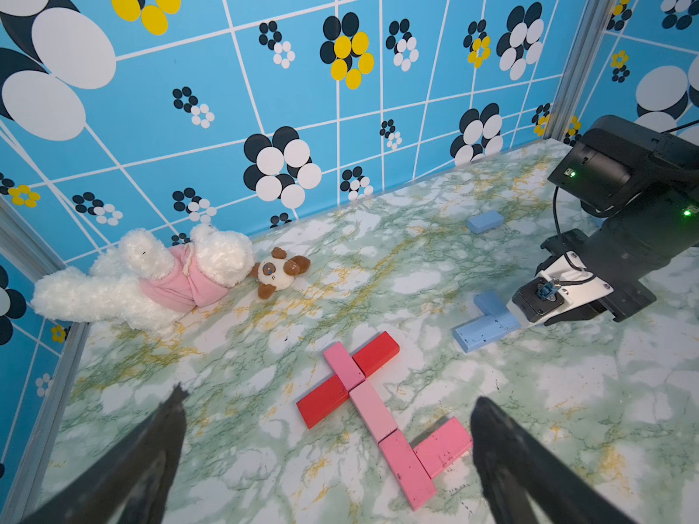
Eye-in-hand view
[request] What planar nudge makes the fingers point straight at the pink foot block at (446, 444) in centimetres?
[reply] 13.4 cm to the right; 23.5 cm down
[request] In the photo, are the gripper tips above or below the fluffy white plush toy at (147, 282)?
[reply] below
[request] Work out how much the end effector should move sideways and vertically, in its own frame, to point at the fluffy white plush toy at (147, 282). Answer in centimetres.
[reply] 24.4 cm to the left; 13.9 cm down
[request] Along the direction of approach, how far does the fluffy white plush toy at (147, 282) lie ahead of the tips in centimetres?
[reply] 28.1 cm
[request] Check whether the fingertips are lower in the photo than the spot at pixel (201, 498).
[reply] no
